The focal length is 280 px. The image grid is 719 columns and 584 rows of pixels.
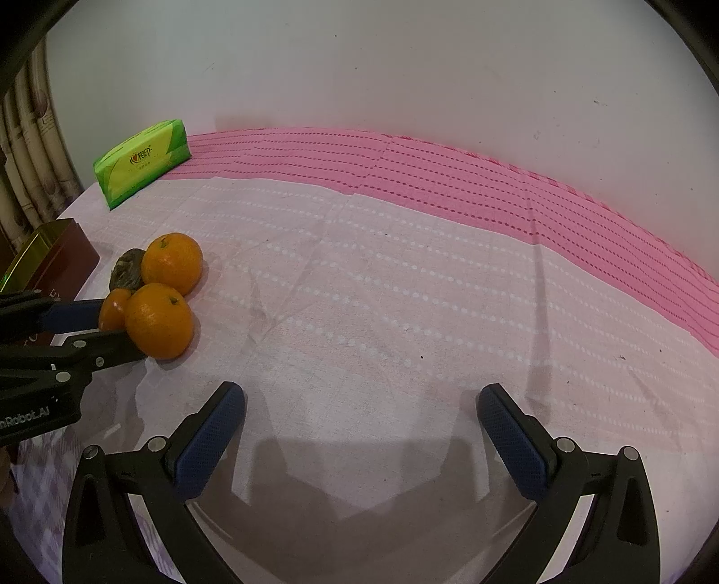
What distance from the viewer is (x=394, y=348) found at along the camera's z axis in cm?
12.5

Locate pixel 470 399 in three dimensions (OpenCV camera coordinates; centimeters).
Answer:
(4.8, 4.2, 10.9)

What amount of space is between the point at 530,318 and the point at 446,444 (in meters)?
0.085

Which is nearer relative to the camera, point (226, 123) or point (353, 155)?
point (353, 155)

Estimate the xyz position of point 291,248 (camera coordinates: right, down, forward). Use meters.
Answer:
(-0.043, -0.035, 0.165)

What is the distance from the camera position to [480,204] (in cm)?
19.9

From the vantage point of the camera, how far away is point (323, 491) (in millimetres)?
87

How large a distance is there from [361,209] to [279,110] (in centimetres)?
24.9

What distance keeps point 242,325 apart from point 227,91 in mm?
386

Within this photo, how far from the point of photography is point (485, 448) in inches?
3.76

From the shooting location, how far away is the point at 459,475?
9.0 centimetres

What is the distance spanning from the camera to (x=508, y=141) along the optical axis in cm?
23.6

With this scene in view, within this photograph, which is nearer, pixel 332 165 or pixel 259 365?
pixel 259 365

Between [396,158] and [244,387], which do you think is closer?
[244,387]

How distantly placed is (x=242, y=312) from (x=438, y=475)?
0.396 ft

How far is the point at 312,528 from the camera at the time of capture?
0.077 meters

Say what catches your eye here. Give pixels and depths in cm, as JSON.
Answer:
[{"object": "white wall", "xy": [360, 67], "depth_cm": 22.7}, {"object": "pink cloth", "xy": [494, 175], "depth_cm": 23.2}]

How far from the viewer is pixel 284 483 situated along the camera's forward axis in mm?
88
